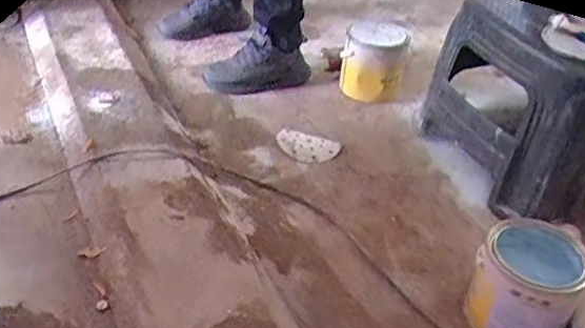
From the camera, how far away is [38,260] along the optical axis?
1.089m

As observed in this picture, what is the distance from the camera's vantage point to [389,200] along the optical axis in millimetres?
1303

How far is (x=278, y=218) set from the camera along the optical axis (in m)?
1.208

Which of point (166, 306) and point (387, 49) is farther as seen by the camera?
point (387, 49)

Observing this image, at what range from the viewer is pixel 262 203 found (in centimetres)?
125.1

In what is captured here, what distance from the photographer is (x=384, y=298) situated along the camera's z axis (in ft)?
3.531

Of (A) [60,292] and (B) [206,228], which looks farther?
(B) [206,228]

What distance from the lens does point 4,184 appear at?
4.146 feet

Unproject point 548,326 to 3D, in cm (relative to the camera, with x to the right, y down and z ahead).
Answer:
(39.2, 24.9, 95.4)

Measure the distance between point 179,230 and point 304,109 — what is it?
59.3 cm

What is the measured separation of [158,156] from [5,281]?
0.382 meters

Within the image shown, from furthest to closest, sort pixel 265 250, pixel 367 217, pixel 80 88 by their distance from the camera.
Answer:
pixel 80 88 > pixel 367 217 > pixel 265 250

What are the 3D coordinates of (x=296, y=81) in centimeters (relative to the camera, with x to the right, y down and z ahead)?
(1.0, -22.1, 167.2)

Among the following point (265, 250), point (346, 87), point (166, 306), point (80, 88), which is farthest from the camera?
point (346, 87)

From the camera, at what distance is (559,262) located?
3.304 feet

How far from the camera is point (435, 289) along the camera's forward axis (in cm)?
109.5

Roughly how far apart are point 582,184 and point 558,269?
40.7 centimetres

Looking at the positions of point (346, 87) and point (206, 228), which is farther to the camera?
point (346, 87)

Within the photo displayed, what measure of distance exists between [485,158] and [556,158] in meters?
0.146

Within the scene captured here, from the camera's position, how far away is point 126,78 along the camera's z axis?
1565 millimetres

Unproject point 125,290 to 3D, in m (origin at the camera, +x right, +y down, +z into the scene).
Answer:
(-0.271, 0.206, 1.018)

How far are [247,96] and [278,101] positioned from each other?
0.085m

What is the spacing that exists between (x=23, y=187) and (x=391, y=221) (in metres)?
0.743
